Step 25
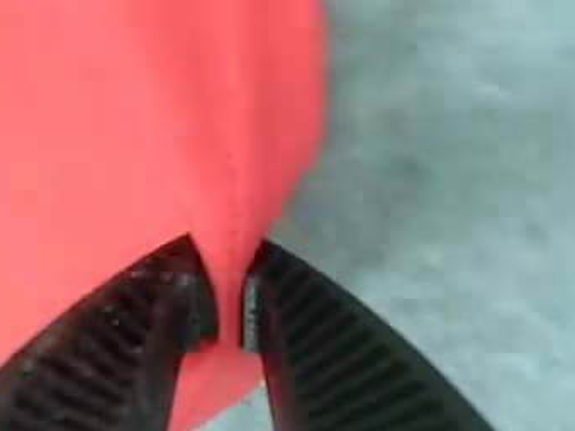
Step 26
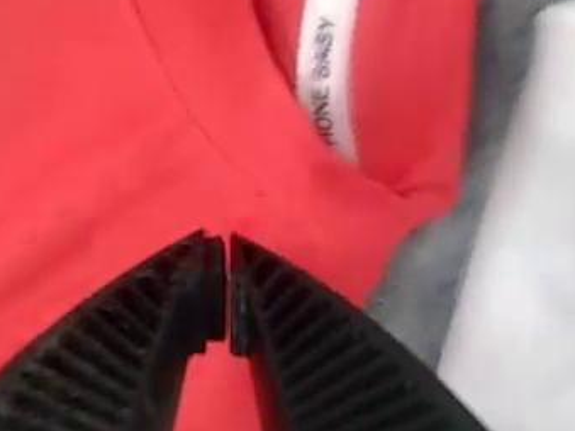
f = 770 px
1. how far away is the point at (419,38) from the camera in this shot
14.9 cm
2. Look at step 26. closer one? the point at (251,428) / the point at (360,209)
The point at (360,209)
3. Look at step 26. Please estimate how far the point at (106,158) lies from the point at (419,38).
6.9 cm
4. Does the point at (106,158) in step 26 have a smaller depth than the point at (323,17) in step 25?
No
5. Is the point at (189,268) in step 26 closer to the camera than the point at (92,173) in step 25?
Yes
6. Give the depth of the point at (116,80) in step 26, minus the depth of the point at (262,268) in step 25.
2.7 cm
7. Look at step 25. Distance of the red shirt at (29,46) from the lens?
13.4 cm
